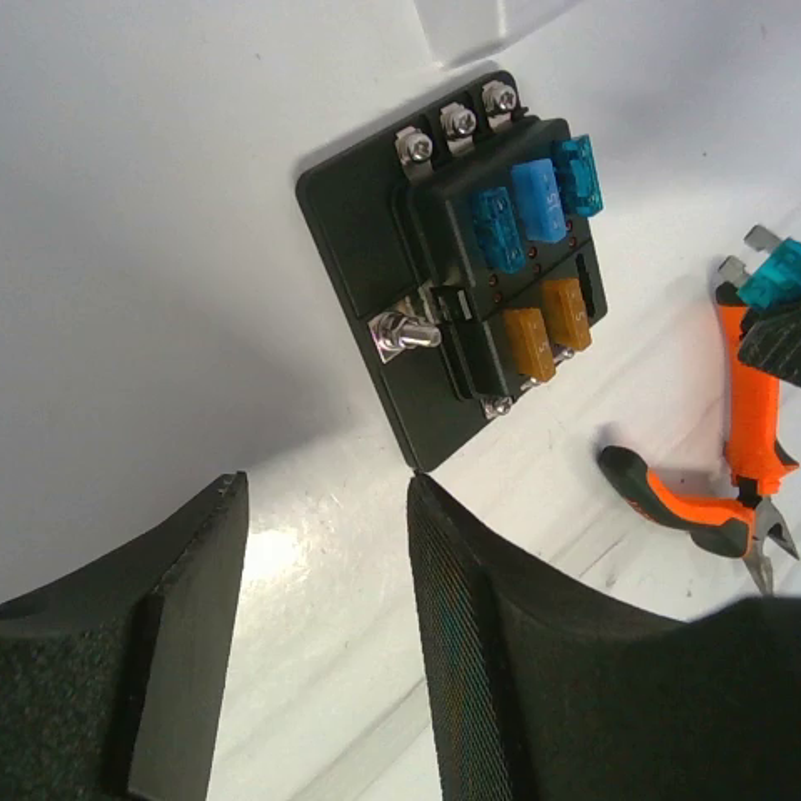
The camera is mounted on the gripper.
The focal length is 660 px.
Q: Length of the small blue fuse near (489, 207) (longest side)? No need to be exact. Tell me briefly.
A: Roughly 2 centimeters at its longest.
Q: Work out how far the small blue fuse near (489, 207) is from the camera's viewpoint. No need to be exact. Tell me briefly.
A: Roughly 15 centimeters from the viewpoint.
